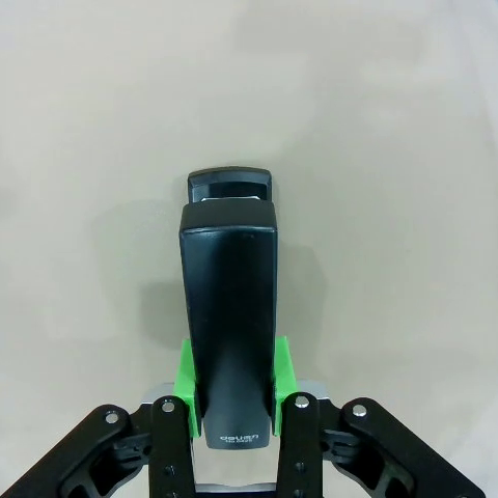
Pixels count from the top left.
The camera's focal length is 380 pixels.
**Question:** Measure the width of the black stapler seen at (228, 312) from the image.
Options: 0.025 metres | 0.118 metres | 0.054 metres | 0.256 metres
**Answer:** 0.025 metres

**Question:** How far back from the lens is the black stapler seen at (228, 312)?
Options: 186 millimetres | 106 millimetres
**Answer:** 106 millimetres

